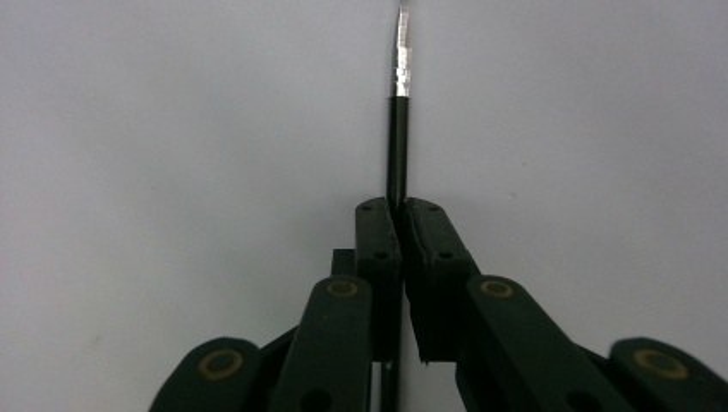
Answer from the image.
### When you look at this picture and think about how far things are from the camera, which would you say is nearer, the surface at 313,199 or the surface at 467,273?
surface at 467,273

### Please tell me the depth of the surface at 407,380 as seen from the camera. Answer in centimetres. Just the number.
10.2

### Where along the depth axis is the thin black brush located at 395,146, counting from the camera? Answer in centimetres. Just the number.
10.9

### What's the range from the camera to the surface at 620,19? Answer in centimetres. Just the number.
10.8

